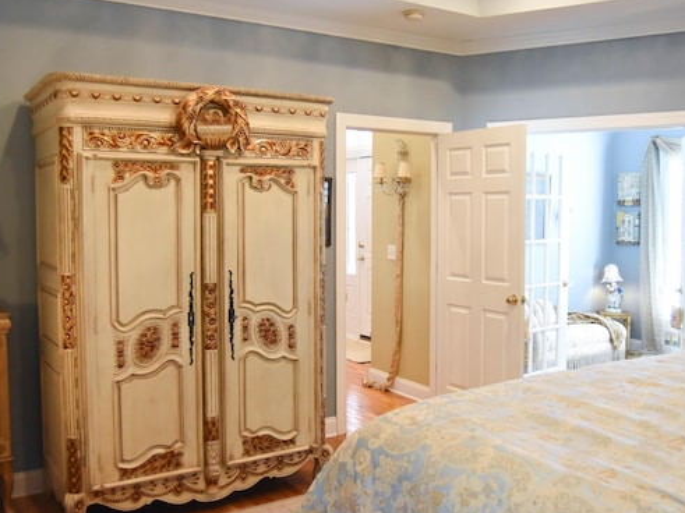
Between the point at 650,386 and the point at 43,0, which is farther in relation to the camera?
the point at 43,0

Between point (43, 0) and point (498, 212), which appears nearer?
point (43, 0)

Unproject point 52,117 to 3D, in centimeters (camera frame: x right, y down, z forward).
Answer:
(-128, -61, 309)

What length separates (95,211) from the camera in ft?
9.94

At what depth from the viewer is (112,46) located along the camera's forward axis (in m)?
3.66

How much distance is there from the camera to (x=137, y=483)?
10.4 ft

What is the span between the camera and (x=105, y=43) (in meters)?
3.64

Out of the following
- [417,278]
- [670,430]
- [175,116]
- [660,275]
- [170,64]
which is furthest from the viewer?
[660,275]

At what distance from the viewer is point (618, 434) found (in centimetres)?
181

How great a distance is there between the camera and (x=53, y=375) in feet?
10.8

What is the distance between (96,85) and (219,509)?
207 centimetres

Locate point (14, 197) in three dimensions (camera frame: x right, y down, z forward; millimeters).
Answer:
(-1630, -296, 3507)

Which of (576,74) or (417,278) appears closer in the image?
(576,74)

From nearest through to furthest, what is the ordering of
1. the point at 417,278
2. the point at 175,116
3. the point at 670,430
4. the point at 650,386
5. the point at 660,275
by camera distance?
the point at 670,430, the point at 650,386, the point at 175,116, the point at 417,278, the point at 660,275

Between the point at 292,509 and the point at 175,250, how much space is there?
1.39 m

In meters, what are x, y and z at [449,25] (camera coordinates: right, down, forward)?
(0.69, -1.48, 4.34)

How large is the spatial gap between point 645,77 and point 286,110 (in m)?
2.32

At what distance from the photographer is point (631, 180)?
7.02m

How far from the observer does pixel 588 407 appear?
2050 mm

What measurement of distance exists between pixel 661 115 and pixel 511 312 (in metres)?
1.54

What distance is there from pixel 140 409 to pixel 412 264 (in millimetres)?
2667

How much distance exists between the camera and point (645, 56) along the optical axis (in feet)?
13.7

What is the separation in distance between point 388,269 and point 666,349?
305 cm
